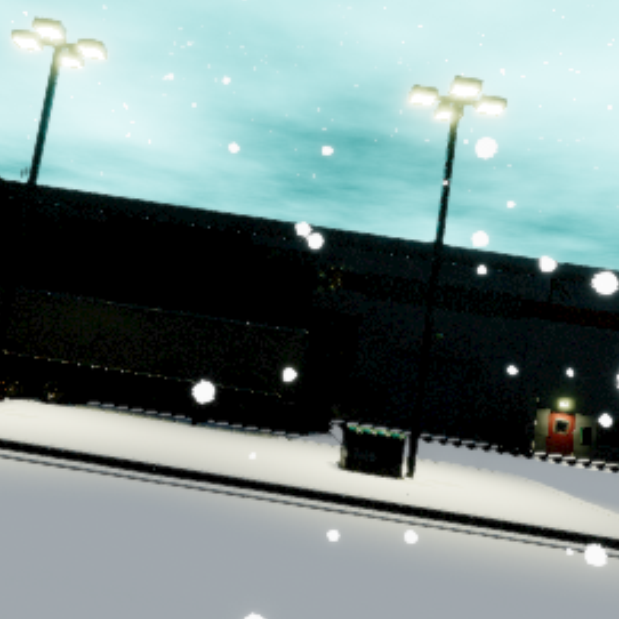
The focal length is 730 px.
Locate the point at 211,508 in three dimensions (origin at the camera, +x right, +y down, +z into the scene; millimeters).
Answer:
(-1605, 3171, 11742)

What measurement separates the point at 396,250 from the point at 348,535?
3254cm

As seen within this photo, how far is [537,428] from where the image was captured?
4270 cm

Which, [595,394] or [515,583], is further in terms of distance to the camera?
[595,394]

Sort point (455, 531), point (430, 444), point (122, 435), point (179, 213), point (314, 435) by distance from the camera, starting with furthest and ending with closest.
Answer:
1. point (179, 213)
2. point (430, 444)
3. point (314, 435)
4. point (122, 435)
5. point (455, 531)

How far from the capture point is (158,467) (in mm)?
13600

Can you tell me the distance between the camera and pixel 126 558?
8.04 meters

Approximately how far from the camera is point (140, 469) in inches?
535

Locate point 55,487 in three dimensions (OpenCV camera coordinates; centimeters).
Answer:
(-397, 277, 1123)

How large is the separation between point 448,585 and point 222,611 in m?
3.60

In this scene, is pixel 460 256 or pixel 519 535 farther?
pixel 460 256

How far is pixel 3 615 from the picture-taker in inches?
230

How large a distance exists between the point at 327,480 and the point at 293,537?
4790mm

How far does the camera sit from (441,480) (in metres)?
19.0

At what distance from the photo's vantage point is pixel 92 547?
828 centimetres

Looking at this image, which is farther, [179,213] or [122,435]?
[179,213]

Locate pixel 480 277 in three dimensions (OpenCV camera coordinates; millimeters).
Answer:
(9809, -1878, 43292)

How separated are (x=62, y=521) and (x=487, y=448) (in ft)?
110

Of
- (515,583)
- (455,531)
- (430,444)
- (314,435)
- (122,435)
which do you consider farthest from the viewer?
(430,444)

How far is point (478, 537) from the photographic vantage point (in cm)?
1318

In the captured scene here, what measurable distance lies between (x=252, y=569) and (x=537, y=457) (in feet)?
113

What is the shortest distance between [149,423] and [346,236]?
77.4ft

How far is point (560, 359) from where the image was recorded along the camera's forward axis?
43.1 m
